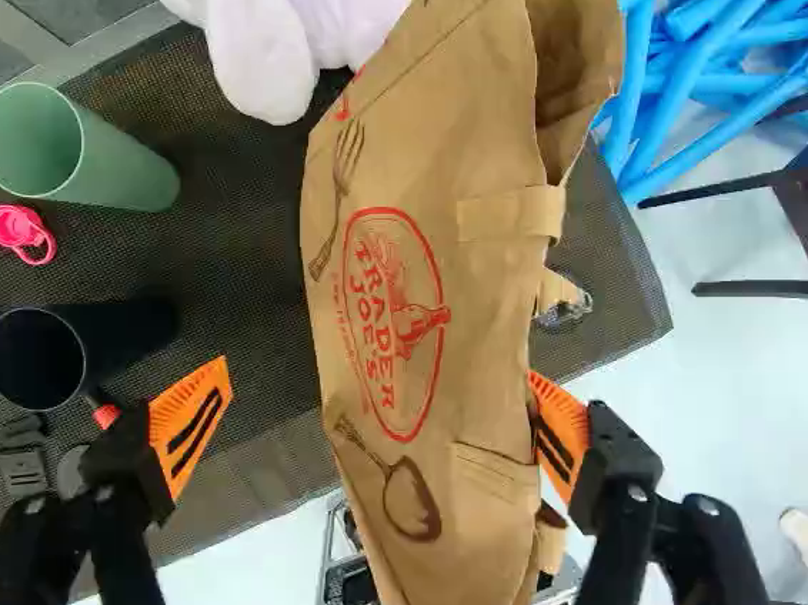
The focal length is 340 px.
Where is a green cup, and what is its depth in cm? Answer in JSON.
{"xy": [44, 146], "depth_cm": 31.2}
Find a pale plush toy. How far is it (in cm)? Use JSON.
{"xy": [266, 13], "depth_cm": 26.3}
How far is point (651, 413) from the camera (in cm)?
117.2
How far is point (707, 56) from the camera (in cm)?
85.6
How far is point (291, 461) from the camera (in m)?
0.47
